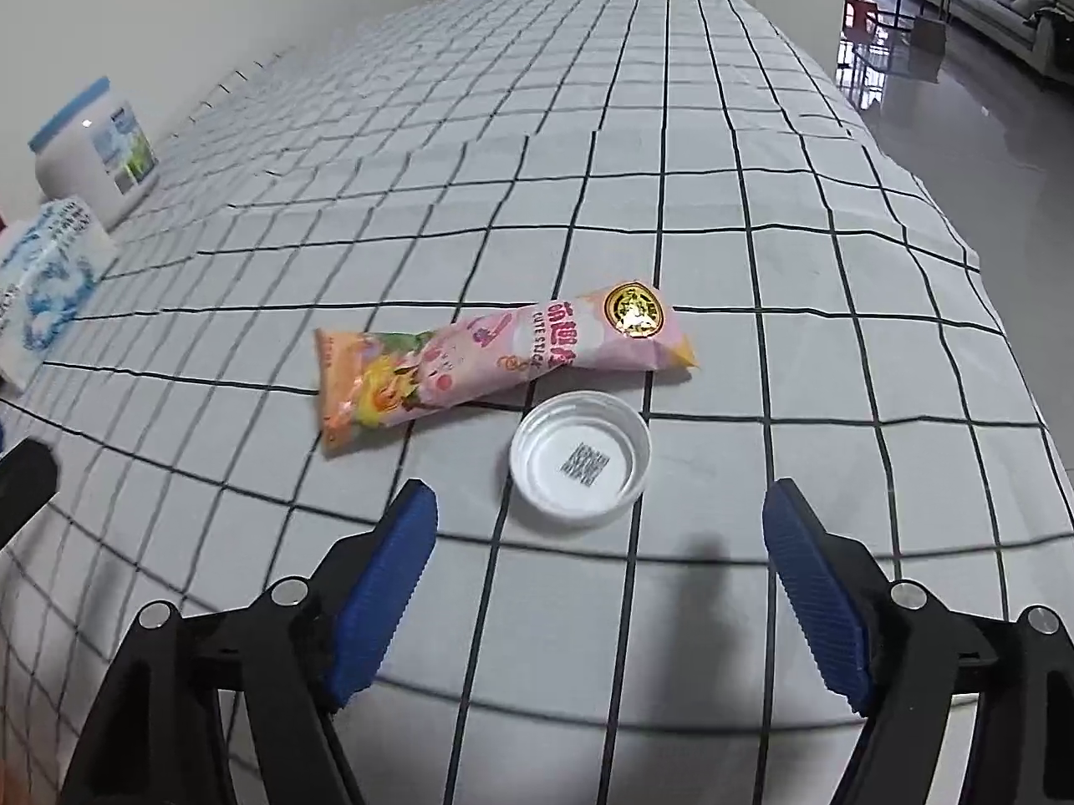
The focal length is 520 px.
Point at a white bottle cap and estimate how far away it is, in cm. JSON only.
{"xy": [580, 458], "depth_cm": 15.5}
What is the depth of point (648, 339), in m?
0.158
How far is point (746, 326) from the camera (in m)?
0.182
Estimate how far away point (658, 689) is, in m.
0.112
